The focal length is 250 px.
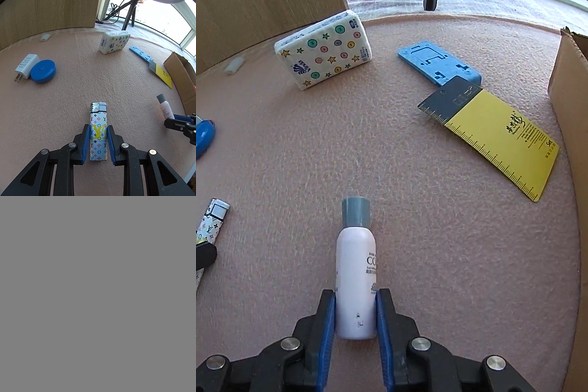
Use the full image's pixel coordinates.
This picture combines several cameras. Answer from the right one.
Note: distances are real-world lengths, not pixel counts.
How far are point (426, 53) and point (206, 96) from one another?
31.0 cm

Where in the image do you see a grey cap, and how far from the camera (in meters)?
[355, 212], 0.119 meters

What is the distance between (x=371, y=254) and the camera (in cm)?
11.1

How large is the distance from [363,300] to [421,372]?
0.046 m

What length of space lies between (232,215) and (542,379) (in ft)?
0.791

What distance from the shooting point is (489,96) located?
0.522 ft

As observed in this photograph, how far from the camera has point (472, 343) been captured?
0.347 ft

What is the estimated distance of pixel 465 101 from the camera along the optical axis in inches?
6.30

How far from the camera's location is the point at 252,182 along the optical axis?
0.173m

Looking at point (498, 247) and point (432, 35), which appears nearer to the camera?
point (498, 247)

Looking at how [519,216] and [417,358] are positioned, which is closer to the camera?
[417,358]

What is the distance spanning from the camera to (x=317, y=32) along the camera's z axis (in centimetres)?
16.2

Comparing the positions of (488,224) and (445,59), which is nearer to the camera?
(488,224)

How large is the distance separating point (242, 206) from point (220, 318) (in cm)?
8.9

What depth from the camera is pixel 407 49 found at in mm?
202

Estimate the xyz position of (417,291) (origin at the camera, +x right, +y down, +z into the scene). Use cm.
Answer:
(1.4, 4.9, 12.2)

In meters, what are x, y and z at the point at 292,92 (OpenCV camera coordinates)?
(-0.092, -0.105, 0.212)

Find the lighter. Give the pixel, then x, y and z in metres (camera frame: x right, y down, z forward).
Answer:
(216, 216), at (-0.134, 0.011, 0.155)

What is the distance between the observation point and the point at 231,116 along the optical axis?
0.223 meters
